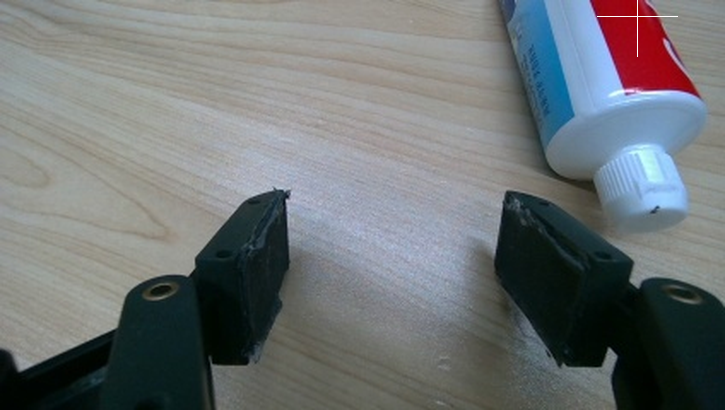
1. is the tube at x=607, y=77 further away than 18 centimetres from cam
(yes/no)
No
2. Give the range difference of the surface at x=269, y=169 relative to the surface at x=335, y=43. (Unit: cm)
Around -3.0 centimetres
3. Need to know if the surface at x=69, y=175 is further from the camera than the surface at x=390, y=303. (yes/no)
Yes
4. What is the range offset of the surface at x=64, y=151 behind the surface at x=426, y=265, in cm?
Around 2.0 centimetres
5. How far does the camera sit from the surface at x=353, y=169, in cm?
Around 12.4 centimetres
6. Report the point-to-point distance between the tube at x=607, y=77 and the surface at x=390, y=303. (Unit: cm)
Around 8.2 centimetres
